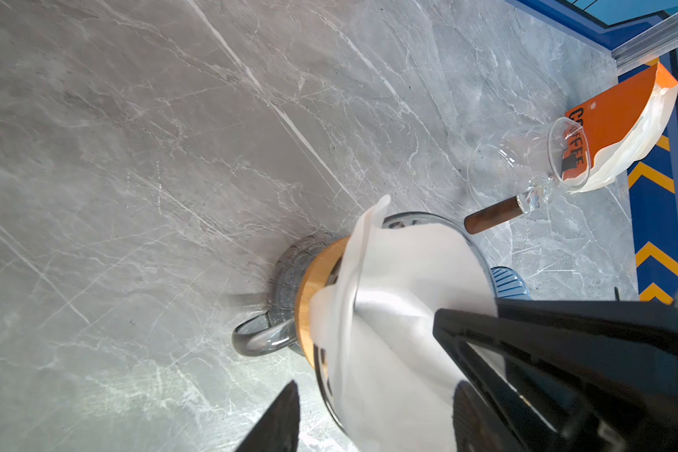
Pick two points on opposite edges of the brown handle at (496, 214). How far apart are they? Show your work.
Actual span ≈ 6.0 cm
Opposite edges: (465, 227), (518, 205)
Apparent span = √((518 − 465)² + (227 − 205)²) = 57 px
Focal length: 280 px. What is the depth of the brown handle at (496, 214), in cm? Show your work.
Distance = focal length × actual span / apparent span = 280 × 6.0 / 57 = 29.5 cm
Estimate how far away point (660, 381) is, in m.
0.074
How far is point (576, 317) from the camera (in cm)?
10.5
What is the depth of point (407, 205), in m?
0.338
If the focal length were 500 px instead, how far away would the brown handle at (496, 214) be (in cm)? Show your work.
Distance = focal length × actual span / apparent span = 500 × 6.0 / 57 = 52.6 cm
